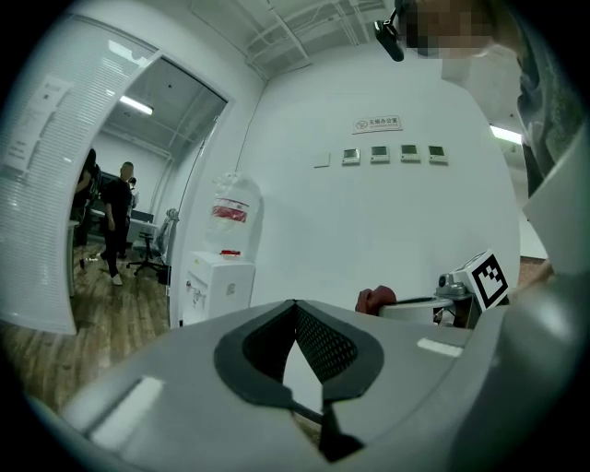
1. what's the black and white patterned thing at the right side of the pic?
A square fiducial marker
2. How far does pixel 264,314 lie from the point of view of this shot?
The depth is 7.8cm.
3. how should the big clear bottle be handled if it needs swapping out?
Grip it firmly with both hands and keep it upright until it's ready to go in, since a full one is heavy and can spill.
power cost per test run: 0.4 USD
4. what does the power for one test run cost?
Power for one test run costs 0.4 USD.
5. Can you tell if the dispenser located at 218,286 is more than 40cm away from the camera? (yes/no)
Yes
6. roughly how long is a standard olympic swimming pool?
An Olympic pool is 50 metres long.
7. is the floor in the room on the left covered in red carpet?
No, it looks like wood.
